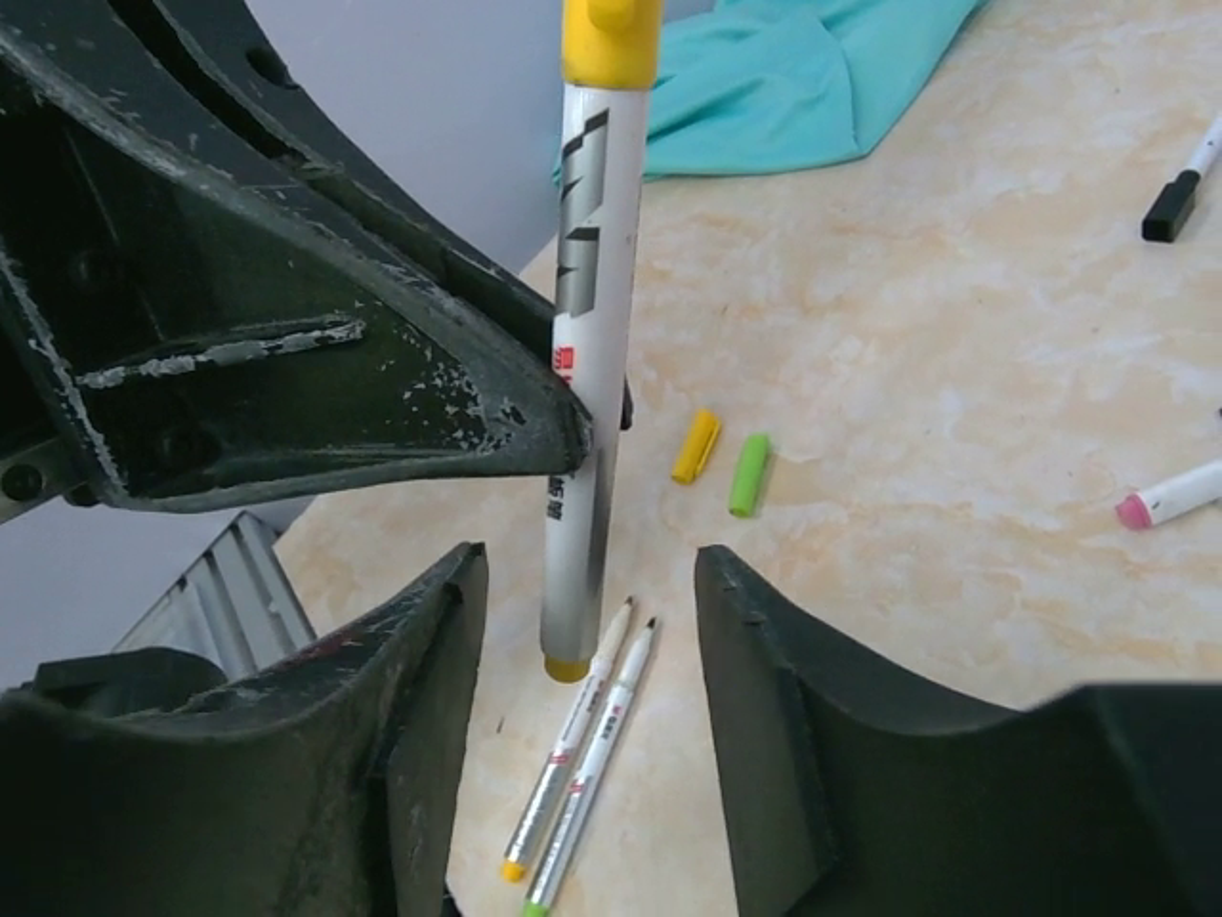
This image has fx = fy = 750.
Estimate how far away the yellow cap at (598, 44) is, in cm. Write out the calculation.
Real span ≈ 1.1 cm
Edges: (562, 44), (657, 44)
Apparent span = 657 − 562 = 95 px
Depth = focal length × real span ÷ apparent span = 750 × 1.1 ÷ 95 = 8.7 cm
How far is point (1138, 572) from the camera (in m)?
0.260
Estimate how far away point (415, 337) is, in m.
0.105
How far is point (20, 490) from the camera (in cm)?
11.8
